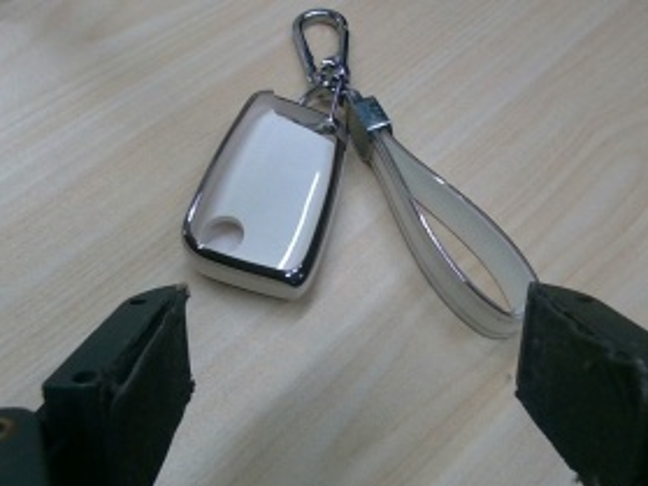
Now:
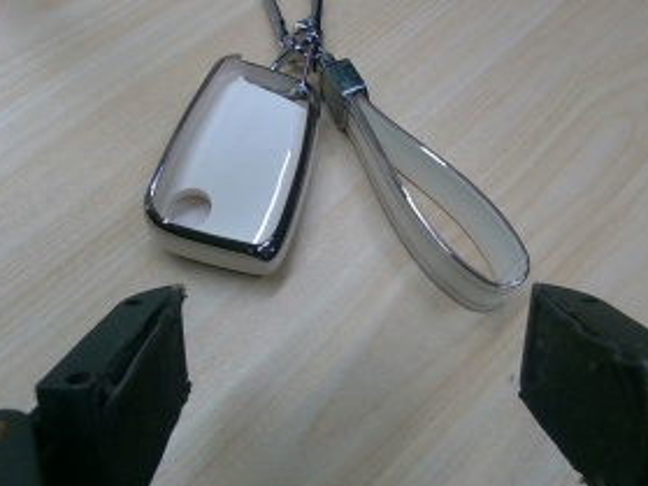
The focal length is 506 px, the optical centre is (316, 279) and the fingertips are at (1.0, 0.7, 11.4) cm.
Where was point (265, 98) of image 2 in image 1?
[295, 132]
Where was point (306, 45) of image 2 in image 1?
[334, 82]
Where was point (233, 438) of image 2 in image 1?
[261, 453]
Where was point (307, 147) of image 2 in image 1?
[335, 180]
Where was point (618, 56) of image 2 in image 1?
[630, 96]
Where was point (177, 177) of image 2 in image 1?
[212, 205]
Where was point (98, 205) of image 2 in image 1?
[137, 228]
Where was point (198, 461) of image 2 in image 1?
[228, 474]
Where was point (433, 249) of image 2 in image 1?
[450, 278]
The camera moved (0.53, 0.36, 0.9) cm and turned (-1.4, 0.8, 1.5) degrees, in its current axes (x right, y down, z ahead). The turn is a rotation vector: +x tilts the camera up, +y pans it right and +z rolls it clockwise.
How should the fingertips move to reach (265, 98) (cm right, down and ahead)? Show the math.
Same point in image 1: (295, 132)
Lens distortion: small
Corrected for the turn = (295, 132) rotated by (1.4, -0.8, -1.5) degrees = (284, 119)
Disparity in y = 119 − 98 = 21 px
Pixels from centre = 119 − 279 = -160 px
Depth = (focal length × move down − pixels from centre × move ahead) ÷ disparity = (506 × 0.36 − (-160) × 0.9) ÷ 21 = (182.16 − (-144)) ÷ 21 = 326.16 ÷ 21 = 15.5 cm
Right of the camera = (x − centre x) × depth ÷ focal length = (265 − 316) × 15.5 ÷ 506 = -1.6 cm
Down from the camera = (y − centre y) × depth ÷ focal length = (98 − 279) × 15.5 ÷ 506 = -5.5 cm
From the fingertips = (right, down, depth) − fingertips = (-1.6, -5.5, 15.5) − (1.0, 0.7, 11.4) = (-2.6, -6.2, 4.1) cm
Would closing now pinch that exact spot? no
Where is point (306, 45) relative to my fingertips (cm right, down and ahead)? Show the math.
Same point in image 1: (334, 82)
Lens distortion: small
Corrected for the turn = (334, 82) rotated by (1.4, -0.8, -1.5) degrees = (322, 67)
Disparity in y = 67 − 45 = 22 px
Pixels from centre = 67 − 279 = -212 px
Depth = (focal length × move down − pixels from centre × move ahead) ÷ disparity = (506 × 0.36 − (-212) × 0.9) ÷ 22 = (182.16 − (-190.8)) ÷ 22 = 372.96 ÷ 22 = 17.0 cm
Right of the camera = (x − centre x) × depth ÷ focal length = (306 − 316) × 17.0 ÷ 506 = -0.3 cm
Down from the camera = (y − centre y) × depth ÷ focal length = (45 − 279) × 17.0 ÷ 506 = -7.9 cm
From the fingertips = (right, down, depth) − fingertips = (-0.3, -7.9, 17.0) − (1.0, 0.7, 11.4) = (-1.3, -8.6, 5.6) cm
Would closing now pinch that exact spot? no
